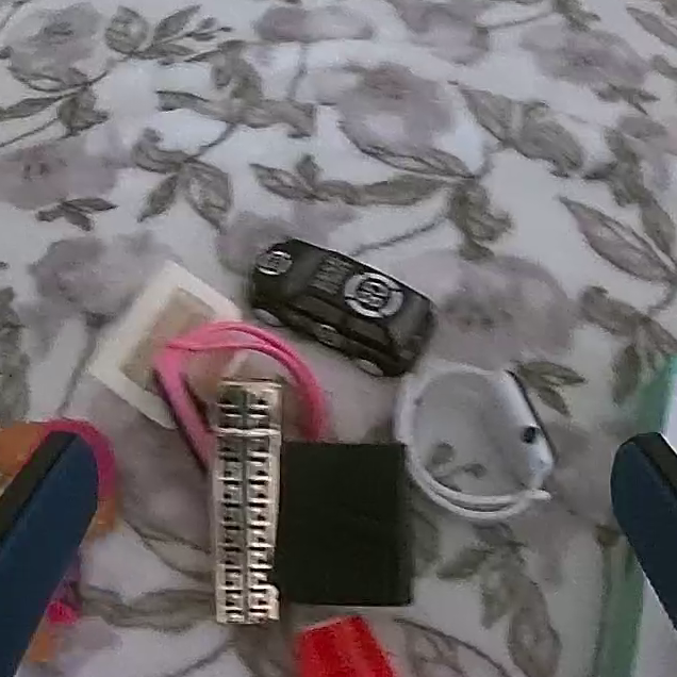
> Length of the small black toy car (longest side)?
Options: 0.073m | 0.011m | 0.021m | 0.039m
0.073m
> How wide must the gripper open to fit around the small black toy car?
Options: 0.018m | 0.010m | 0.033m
0.033m
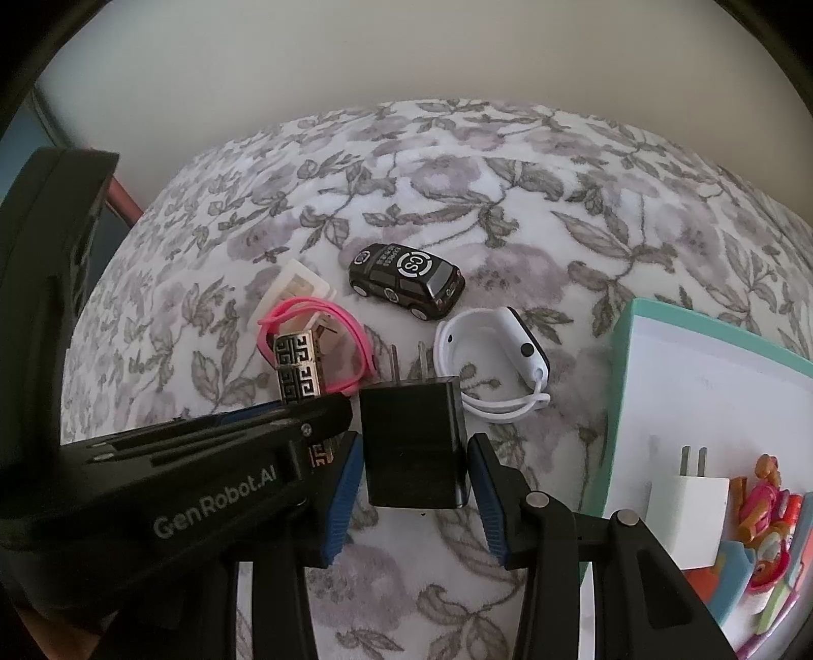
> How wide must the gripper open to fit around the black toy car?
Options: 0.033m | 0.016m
0.033m
